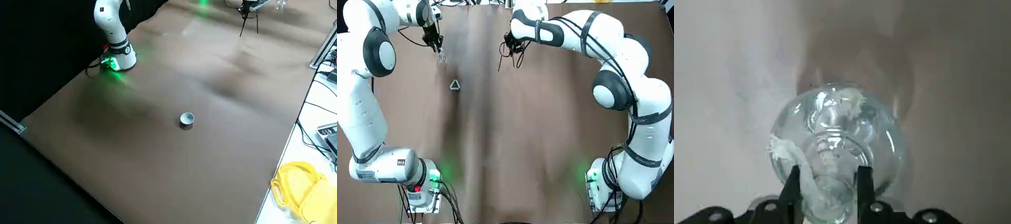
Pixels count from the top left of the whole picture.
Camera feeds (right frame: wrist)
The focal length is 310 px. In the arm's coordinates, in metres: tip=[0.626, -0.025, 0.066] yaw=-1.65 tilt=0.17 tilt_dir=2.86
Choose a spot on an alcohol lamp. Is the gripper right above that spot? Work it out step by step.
Alcohol lamp: at (833, 143)
Going straight down, the gripper lands at: (833, 182)
Offset right in the picture ~ -0.001 m
Offset up in the picture ~ 0.014 m
Picture right, in the arm's axes = (cos(yaw), sin(yaw)) = (cos(-1.65), sin(-1.65)) = (-0.079, -0.997)
Picture up, in the arm's axes = (-sin(yaw), cos(yaw)) = (0.997, -0.079)
Move = offset right * picture right + offset up * picture up = -0.001 * (-0.079, -0.997) + 0.014 * (0.997, -0.079) = (0.014, 0.000) m
Goal = tip + move = (0.626, -0.025) + (0.014, 0.000) = (0.640, -0.025) m
Distance to move = sqrt(0.014**2 + 0.000**2) = 0.014 m
Lined up (within 0.02 m)? 0.014 < 0.02, so yes
